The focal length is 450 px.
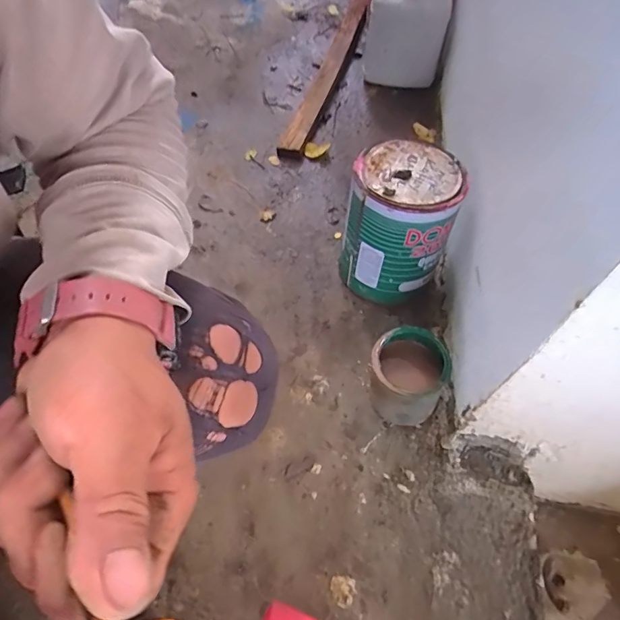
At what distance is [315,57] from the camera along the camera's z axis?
1069mm

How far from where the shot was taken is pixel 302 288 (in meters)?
0.768

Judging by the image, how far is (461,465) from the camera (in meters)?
0.593

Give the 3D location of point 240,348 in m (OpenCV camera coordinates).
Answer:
(-0.045, 0.025, 0.293)

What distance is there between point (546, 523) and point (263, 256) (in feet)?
2.231

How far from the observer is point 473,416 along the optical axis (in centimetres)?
54.5

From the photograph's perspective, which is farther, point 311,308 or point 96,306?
point 311,308

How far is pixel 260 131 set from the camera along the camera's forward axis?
954 millimetres

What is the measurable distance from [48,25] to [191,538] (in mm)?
532

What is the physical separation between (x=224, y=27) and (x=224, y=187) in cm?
49.1

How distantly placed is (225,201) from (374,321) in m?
0.370

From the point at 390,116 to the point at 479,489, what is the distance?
816 millimetres

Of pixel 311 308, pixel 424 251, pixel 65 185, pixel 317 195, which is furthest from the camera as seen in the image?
pixel 317 195

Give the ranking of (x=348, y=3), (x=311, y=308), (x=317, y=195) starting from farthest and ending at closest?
(x=348, y=3), (x=317, y=195), (x=311, y=308)

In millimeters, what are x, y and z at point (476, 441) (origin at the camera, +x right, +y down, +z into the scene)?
(221, 174, 598)

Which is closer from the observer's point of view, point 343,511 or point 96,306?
point 96,306

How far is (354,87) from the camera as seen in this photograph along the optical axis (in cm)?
103.2

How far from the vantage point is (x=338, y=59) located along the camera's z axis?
41.22 inches

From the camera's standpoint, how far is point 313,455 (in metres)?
0.609

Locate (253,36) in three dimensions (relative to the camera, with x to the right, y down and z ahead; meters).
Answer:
(-0.139, -0.677, 1.112)

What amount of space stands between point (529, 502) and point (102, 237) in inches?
22.85

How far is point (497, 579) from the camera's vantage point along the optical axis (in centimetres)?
52.4
